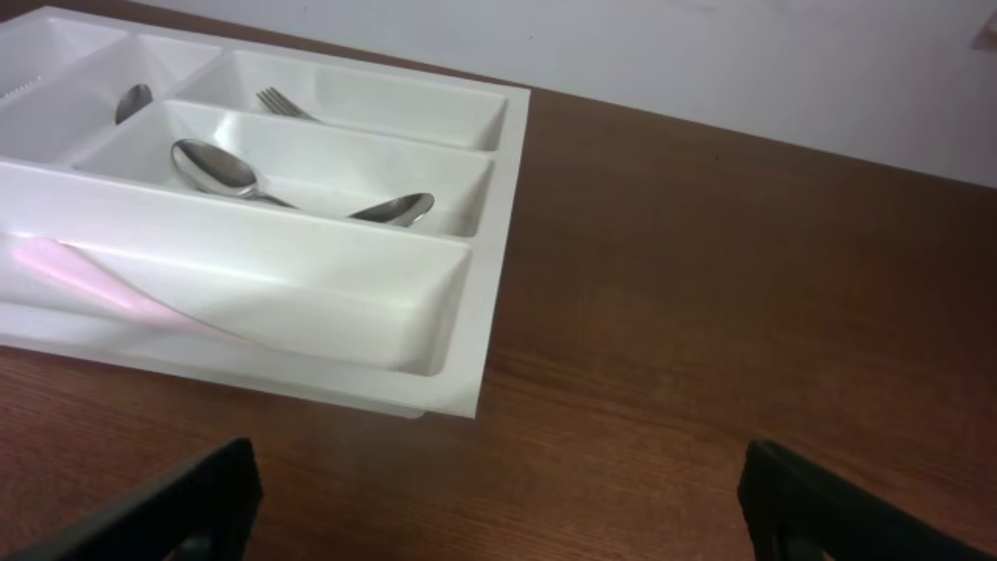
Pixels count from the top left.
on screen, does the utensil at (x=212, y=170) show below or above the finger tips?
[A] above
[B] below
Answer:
[A] above
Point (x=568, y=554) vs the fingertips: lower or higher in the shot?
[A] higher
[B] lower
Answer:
[B] lower
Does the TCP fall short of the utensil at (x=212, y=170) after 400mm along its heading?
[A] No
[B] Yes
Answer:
[A] No
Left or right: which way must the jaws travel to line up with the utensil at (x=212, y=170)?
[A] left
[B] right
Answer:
[A] left
